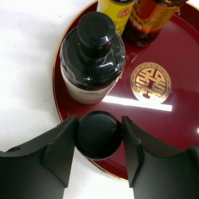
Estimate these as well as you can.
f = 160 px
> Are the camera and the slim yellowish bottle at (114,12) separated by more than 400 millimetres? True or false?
false
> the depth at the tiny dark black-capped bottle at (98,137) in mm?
131 millimetres
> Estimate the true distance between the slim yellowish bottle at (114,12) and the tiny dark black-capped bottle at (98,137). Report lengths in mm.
129 millimetres
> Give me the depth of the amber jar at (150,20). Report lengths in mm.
200 millimetres
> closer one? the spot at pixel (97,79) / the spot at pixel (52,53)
the spot at pixel (97,79)
